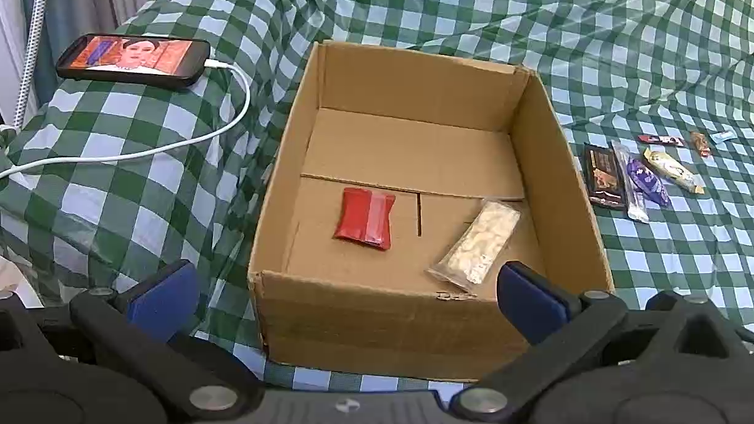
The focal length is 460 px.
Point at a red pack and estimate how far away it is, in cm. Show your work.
Location: (365, 213)
Opposite edges: (341, 212), (389, 223)
Apparent size = sqrt((389 - 341)^2 + (223 - 212)^2) = 49 px
Real size: about 5.0 cm
Depth = focal length * real size / apparent size = 460 * 5.0 / 49 = 46.9 cm
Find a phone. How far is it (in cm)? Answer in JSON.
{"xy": [125, 59], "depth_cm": 41.6}
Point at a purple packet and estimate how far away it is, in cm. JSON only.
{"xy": [640, 173], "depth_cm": 52.9}
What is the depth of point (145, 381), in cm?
6.3
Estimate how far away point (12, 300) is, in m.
0.078
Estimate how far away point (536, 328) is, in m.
0.109
